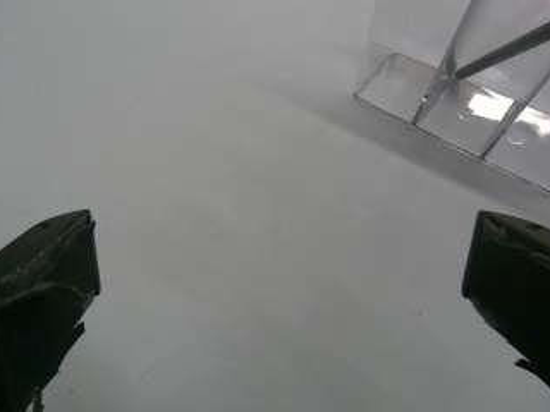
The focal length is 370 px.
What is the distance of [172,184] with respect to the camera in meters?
0.21

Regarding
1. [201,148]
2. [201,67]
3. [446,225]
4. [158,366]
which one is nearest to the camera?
[158,366]

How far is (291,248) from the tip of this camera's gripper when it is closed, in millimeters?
80

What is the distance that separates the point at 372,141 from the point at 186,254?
0.13 metres

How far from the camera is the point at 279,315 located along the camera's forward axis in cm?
17.5

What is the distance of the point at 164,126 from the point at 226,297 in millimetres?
118

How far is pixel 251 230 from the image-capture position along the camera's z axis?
0.20 metres

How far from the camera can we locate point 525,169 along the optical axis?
0.22 m

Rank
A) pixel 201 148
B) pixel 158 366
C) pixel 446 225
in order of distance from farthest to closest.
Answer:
1. pixel 201 148
2. pixel 446 225
3. pixel 158 366

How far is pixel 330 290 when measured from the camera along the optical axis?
181 mm

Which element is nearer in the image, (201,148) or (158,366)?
(158,366)

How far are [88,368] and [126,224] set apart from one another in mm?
72

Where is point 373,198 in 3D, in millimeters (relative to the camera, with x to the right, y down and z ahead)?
(53, -4, 207)

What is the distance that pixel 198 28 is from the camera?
0.925 feet

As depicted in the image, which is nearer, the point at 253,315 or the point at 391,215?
the point at 253,315

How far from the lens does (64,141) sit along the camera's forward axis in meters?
0.22

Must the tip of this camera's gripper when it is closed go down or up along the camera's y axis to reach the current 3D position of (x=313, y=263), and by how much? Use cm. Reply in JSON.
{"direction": "down", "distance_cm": 2.2}

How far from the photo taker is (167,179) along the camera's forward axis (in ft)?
0.69

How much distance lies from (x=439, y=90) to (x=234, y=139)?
11.8 centimetres

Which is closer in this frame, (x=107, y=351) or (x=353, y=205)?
(x=107, y=351)

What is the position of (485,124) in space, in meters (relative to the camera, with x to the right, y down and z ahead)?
(0.119, -0.046, 0.222)

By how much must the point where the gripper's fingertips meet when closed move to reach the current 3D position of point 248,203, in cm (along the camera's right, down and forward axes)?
(-1.4, -0.8, 9.1)

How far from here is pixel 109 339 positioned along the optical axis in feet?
0.54

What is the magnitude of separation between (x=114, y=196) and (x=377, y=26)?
0.558 ft

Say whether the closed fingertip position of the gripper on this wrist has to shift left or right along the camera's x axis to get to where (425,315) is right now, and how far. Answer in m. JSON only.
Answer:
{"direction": "right", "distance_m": 0.069}

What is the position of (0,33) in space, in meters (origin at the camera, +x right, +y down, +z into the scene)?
(-0.218, -0.138, 0.278)

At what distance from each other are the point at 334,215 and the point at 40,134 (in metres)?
0.19
